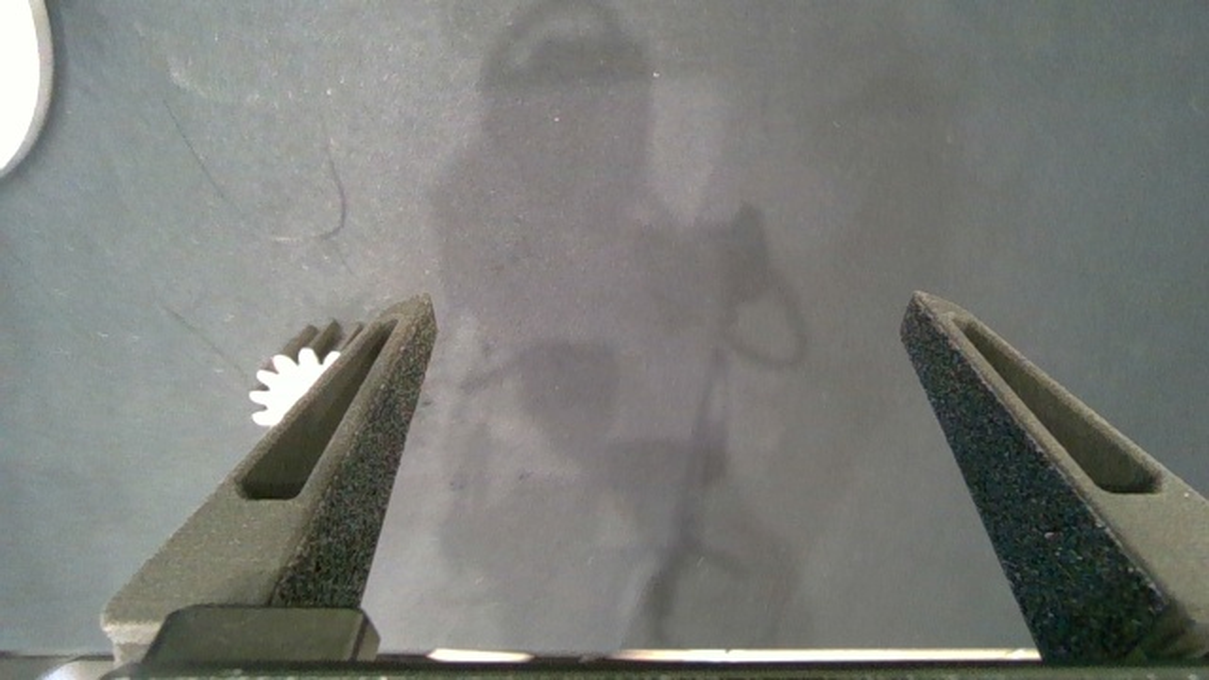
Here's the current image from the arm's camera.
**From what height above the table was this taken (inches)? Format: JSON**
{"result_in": 9.5}

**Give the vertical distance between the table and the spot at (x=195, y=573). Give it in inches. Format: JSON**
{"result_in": 7.4}

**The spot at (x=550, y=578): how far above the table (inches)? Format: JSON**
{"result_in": 0.0}

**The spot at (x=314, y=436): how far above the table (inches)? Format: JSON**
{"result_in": 6.4}

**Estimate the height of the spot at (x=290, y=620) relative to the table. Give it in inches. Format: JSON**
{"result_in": 7.7}

